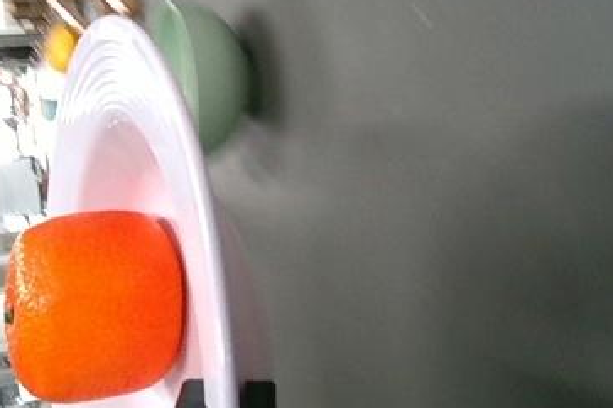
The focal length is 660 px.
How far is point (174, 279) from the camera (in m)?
0.21
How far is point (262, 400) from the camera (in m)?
0.15
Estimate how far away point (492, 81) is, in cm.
25.0
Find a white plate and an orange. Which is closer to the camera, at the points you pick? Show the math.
White plate: at (127, 149), depth ≈ 23.7 cm
Orange: at (93, 284), depth ≈ 20.2 cm
Comparison: 20.2 < 23.7
Closer: orange
